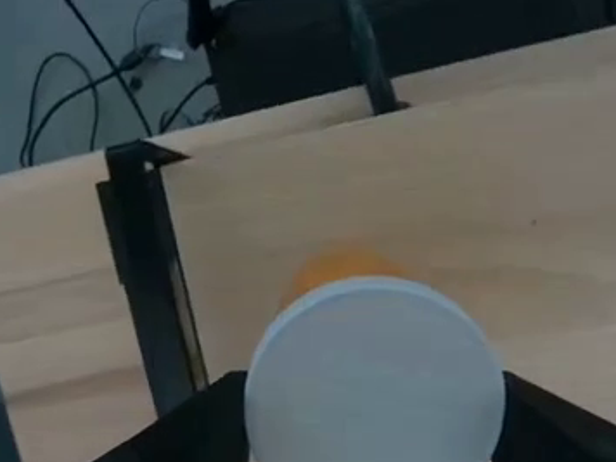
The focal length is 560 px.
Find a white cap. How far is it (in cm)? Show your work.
Location: (376, 379)
Edge pixels: (246, 400), (504, 400)
Size in the image = 504 - 246 = 258 px
Real size: about 4.4 cm
Distance = focal length * real size / size in the image = 560 * 4.4 / 258 = 9.6 cm
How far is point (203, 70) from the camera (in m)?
1.139
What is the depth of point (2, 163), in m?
1.235
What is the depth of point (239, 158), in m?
0.186
